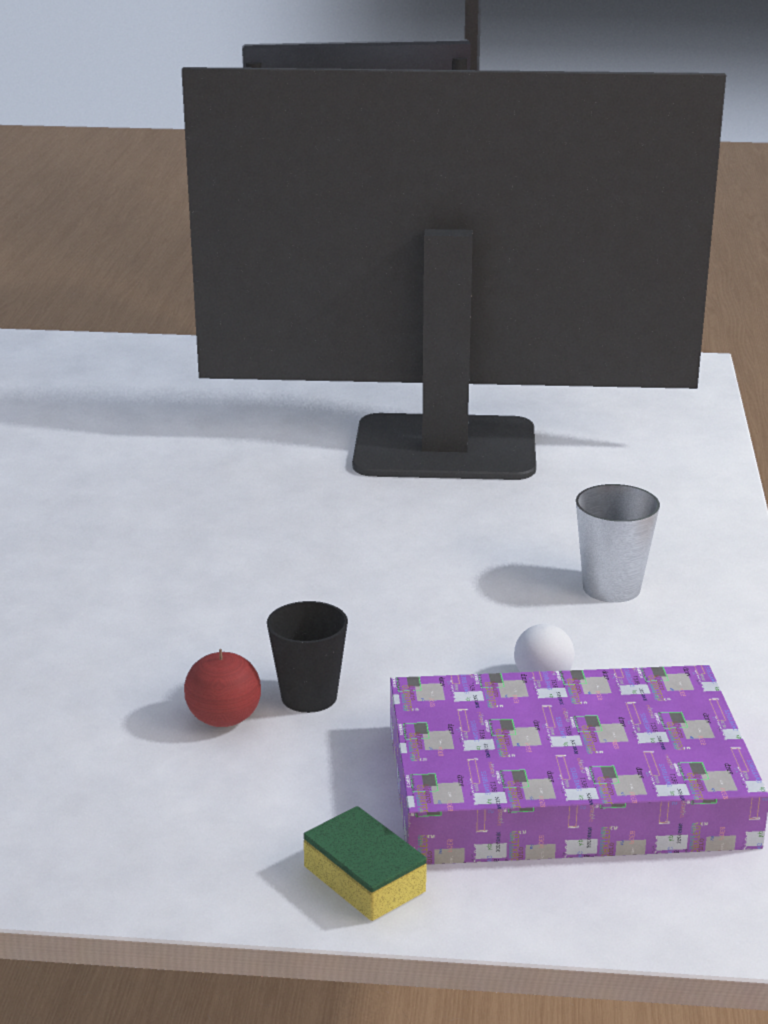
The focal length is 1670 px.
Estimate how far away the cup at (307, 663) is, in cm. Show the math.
Physical size: about 10.3 cm
Edges: (307, 601), (307, 712)
Apparent size = 712 - 601 = 111 px
Depth = focal length * physical size / apparent size = 1670 * 10.3 / 111 = 155.0 cm
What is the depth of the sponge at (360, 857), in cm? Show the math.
Physical size: about 9.4 cm
Edges: (320, 825), (411, 899)
Apparent size = sqrt((411 - 320)^2 + (899 - 825)^2) = 117 px
Depth = focal length * physical size / apparent size = 1670 * 9.4 / 117 = 134.2 cm
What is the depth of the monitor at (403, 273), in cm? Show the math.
Physical size: about 59.8 cm
Edges: (193, 271), (707, 277)
Apparent size = sqrt((707 - 193)^2 + (277 - 271)^2) = 514 px
Depth = focal length * physical size / apparent size = 1670 * 59.8 / 514 = 194.3 cm
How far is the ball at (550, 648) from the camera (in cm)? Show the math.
Physical size: about 5.5 cm
Edges: (514, 648), (573, 648)
Apparent size = 573 - 514 = 59 px
Depth = focal length * physical size / apparent size = 1670 * 5.5 / 59 = 155.7 cm
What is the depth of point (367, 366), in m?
1.997
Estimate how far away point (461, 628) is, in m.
1.666
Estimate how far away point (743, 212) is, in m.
4.990
